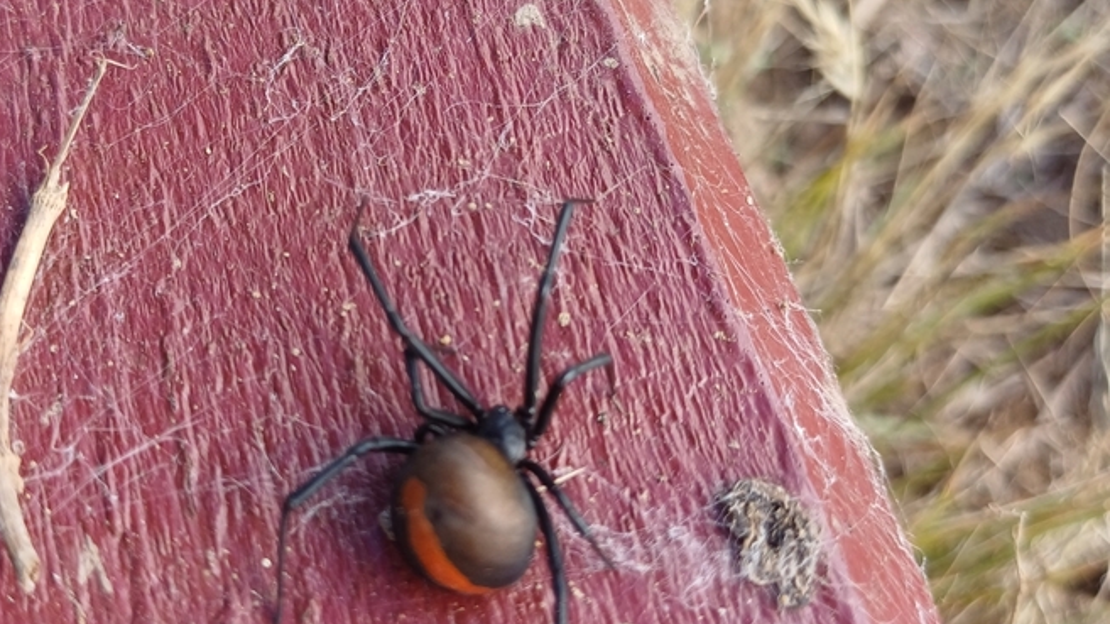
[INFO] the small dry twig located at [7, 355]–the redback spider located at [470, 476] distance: 26 mm
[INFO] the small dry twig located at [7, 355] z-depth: 84 mm
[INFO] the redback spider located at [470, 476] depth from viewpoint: 77 mm
